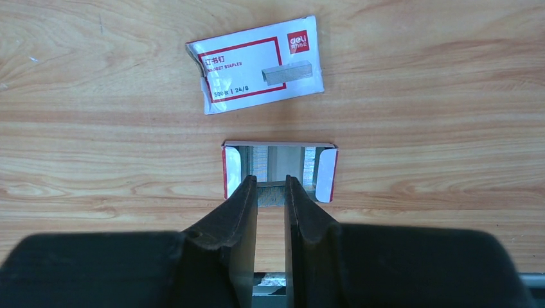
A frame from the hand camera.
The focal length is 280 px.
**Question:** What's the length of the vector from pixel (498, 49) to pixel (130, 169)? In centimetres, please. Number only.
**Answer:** 23.1

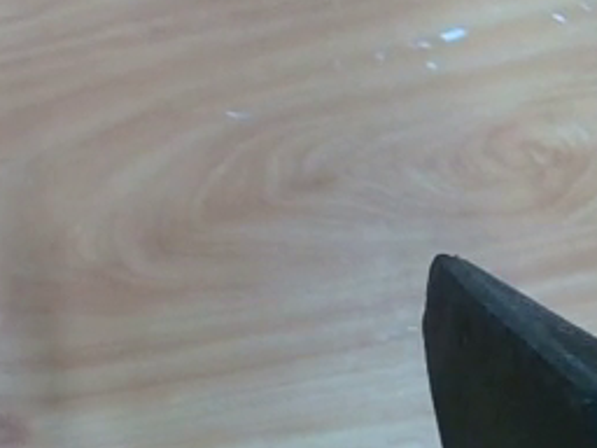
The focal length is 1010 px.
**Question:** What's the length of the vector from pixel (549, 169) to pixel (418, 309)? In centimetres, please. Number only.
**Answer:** 6.6

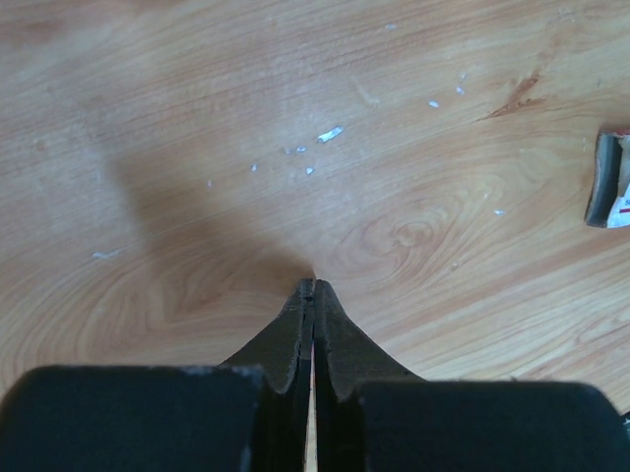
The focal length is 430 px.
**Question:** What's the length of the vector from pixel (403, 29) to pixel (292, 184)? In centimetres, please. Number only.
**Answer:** 6.0

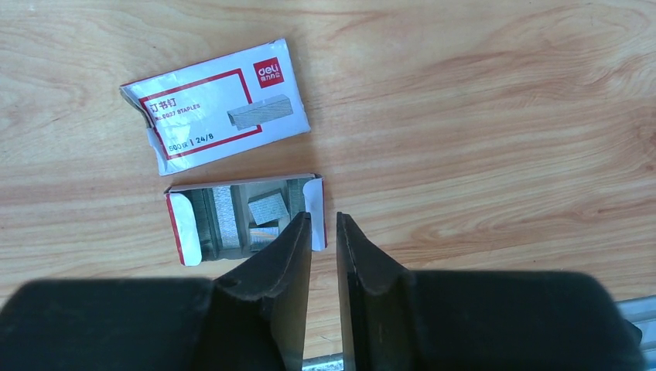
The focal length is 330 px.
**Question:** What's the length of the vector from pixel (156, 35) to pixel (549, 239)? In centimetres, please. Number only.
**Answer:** 23.4

